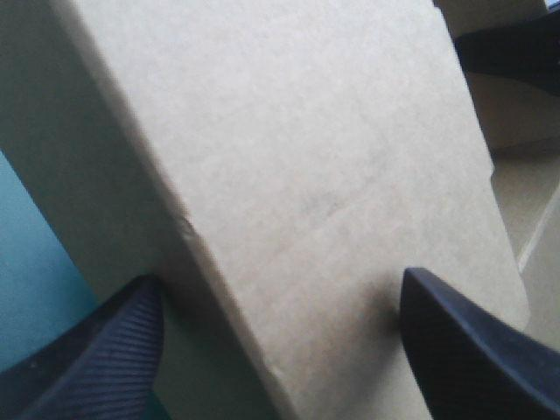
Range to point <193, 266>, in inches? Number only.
3.9

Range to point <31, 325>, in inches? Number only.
12.5

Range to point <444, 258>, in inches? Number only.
6.0

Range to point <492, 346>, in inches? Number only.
3.1

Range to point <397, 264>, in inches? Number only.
5.2

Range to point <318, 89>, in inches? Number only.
4.8

